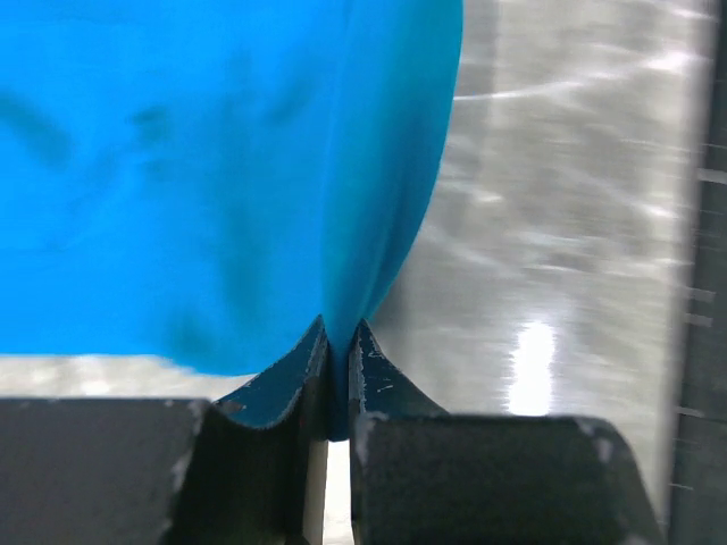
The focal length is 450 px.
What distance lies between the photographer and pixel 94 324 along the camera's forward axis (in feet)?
0.79

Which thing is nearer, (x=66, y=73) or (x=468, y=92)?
(x=468, y=92)

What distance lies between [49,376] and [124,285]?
0.07 metres

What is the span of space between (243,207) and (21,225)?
0.13m

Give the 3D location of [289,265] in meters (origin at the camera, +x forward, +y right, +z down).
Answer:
(0.223, -0.036, -0.005)

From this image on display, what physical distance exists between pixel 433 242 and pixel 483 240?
0.077 feet

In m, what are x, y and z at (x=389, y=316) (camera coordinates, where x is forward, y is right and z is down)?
(0.217, 0.013, 0.020)

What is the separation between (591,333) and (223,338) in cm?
17.8

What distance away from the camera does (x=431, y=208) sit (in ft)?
0.70

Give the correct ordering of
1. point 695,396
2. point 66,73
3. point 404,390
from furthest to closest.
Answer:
point 66,73 → point 695,396 → point 404,390

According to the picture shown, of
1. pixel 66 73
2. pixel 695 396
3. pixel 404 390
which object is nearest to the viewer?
pixel 404 390

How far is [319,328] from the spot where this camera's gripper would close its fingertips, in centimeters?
2.1

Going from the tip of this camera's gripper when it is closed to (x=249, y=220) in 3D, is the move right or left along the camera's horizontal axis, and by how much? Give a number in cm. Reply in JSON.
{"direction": "left", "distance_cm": 5.1}

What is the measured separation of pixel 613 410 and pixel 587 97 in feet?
0.47

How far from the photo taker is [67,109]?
238 mm

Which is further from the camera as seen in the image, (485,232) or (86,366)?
(86,366)

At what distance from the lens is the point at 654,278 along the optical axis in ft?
0.65

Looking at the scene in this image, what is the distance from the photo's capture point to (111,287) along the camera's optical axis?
0.24 m

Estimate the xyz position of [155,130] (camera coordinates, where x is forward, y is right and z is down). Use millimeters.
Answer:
(231, -108, -76)

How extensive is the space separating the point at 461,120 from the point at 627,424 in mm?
159

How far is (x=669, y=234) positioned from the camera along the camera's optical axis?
197 millimetres

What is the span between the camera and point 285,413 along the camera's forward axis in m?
0.07

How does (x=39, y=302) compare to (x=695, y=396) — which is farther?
(x=39, y=302)

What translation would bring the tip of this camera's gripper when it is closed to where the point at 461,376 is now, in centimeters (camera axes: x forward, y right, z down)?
(6.2, 5.3, 3.0)

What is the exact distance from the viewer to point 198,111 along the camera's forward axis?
0.23 m

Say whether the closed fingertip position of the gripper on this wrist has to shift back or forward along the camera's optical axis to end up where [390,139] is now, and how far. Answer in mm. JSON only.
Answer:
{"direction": "back", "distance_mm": 22}

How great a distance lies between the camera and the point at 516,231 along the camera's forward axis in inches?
8.17
